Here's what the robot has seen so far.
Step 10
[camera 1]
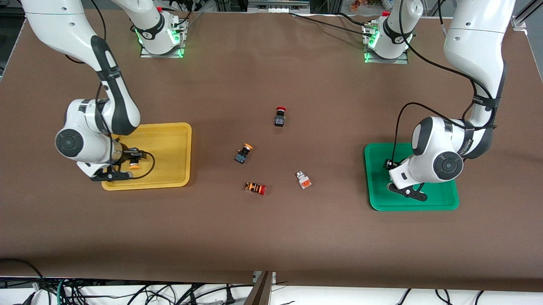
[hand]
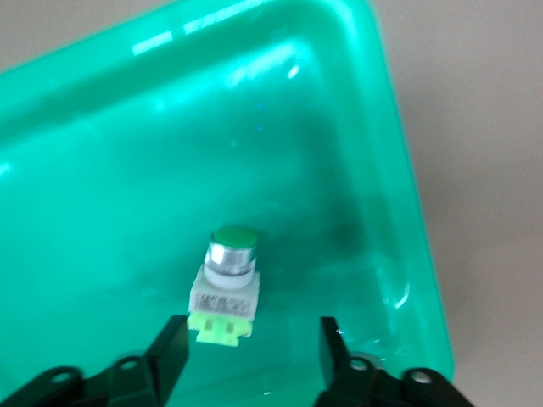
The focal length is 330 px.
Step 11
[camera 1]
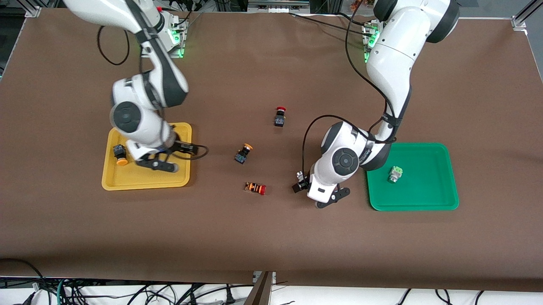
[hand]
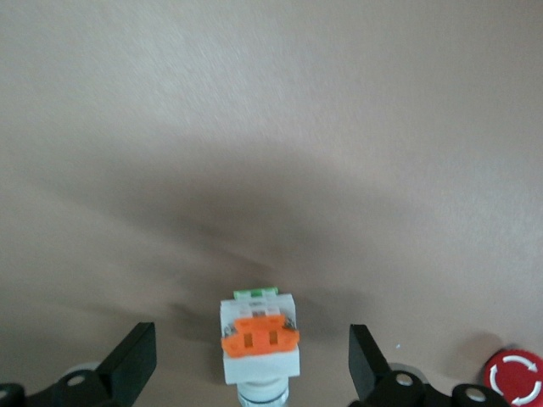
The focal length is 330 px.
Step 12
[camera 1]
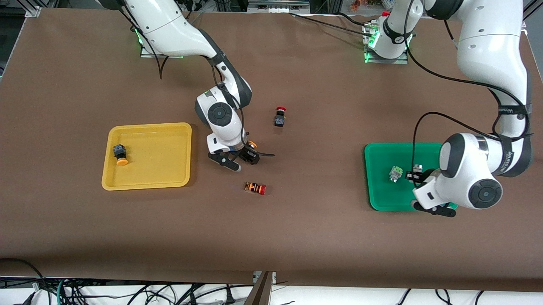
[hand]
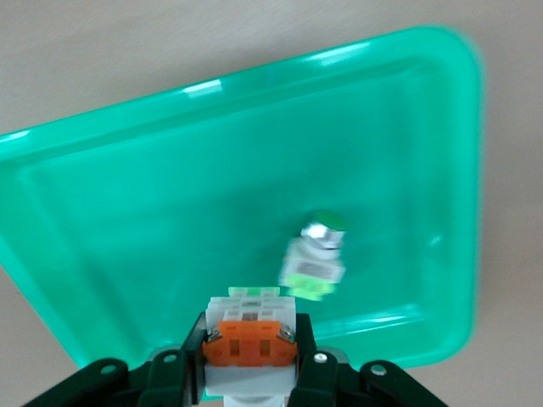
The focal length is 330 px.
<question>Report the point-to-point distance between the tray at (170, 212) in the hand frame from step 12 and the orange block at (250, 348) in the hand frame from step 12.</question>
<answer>I'd say 146mm.</answer>
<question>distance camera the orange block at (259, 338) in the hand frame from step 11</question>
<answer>It's roughly 153mm from the lens.</answer>
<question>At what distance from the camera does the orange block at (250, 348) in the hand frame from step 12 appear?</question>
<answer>That's 125mm.</answer>
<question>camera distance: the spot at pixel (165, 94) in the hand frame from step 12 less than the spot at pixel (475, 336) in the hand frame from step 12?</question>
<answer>yes</answer>
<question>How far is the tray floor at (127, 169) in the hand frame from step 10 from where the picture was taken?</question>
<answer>Roughly 179mm from the viewpoint.</answer>
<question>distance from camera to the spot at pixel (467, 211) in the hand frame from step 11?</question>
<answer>176mm, roughly.</answer>
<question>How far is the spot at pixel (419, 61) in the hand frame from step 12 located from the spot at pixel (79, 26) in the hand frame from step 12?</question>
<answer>I'd say 194mm.</answer>
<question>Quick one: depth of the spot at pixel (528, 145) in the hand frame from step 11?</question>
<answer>Close to 171mm.</answer>
